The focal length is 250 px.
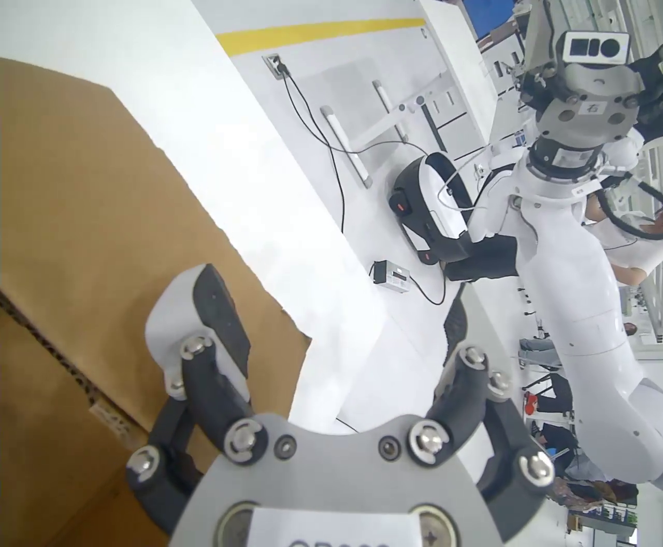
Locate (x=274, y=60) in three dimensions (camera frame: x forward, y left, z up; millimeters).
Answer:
(1144, 311, 1028)

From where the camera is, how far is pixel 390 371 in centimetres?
140.9

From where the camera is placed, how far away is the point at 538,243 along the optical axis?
29.1 cm

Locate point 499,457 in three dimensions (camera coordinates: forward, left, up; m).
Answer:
(0.069, -0.047, -0.054)

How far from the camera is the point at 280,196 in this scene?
33.3cm

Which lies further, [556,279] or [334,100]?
[334,100]

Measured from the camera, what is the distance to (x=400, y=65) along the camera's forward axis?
208.0 centimetres

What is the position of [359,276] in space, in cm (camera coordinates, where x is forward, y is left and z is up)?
(41.7, -3.6, -0.5)

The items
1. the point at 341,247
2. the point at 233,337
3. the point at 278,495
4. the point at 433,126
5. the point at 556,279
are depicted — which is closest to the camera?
the point at 278,495

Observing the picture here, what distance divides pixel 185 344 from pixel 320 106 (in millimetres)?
1546

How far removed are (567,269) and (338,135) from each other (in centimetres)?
132.2

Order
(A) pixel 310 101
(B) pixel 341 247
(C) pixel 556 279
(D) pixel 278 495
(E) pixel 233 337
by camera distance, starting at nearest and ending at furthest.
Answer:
(D) pixel 278 495 → (E) pixel 233 337 → (C) pixel 556 279 → (B) pixel 341 247 → (A) pixel 310 101

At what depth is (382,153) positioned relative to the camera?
5.375 ft

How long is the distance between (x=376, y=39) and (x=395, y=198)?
146.4 cm

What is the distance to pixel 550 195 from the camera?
0.249 m

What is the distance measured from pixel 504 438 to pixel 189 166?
321mm

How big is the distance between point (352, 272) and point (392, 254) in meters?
1.208

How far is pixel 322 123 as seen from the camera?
1.296 m

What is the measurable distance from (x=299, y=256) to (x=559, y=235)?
0.316 metres

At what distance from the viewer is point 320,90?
1.336 meters

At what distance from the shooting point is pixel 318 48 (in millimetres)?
1395

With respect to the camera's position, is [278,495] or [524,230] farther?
[524,230]

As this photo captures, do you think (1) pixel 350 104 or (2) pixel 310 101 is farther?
(1) pixel 350 104
